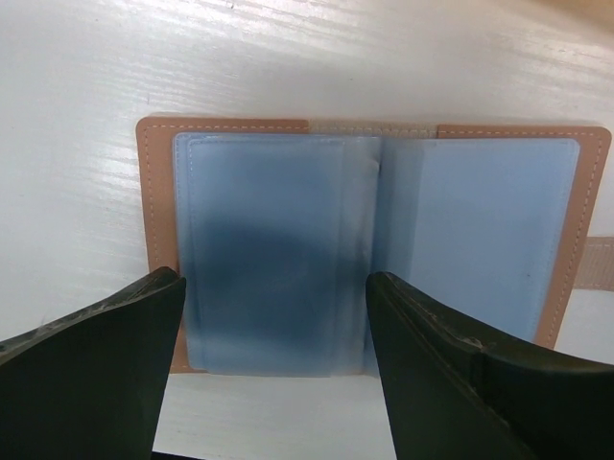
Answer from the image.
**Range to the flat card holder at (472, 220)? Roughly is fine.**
156mm

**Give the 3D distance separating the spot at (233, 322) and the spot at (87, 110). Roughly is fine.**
94mm

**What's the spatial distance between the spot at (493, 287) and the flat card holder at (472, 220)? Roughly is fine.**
30mm

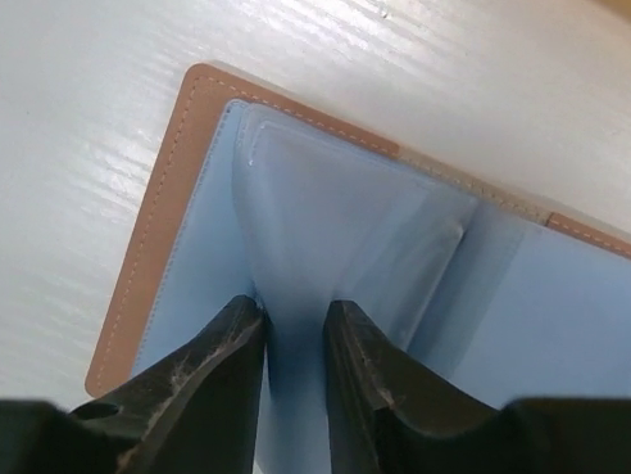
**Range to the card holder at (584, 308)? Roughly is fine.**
156mm

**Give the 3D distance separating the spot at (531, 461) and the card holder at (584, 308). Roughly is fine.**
138mm

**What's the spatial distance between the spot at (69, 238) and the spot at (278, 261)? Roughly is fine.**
63mm

